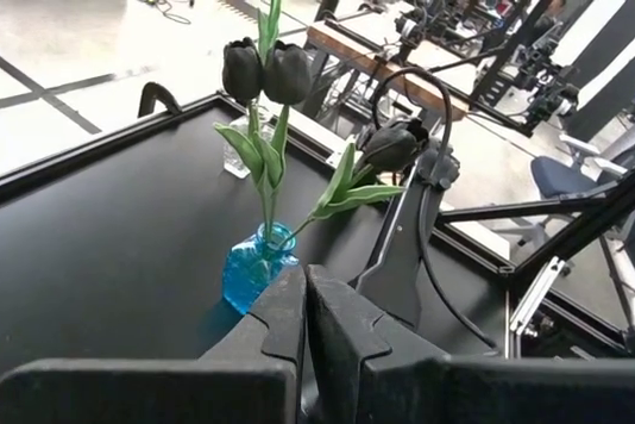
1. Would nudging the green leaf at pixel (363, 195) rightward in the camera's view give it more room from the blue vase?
yes
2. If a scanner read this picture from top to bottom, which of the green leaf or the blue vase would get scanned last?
the blue vase
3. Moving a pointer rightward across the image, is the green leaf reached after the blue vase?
yes
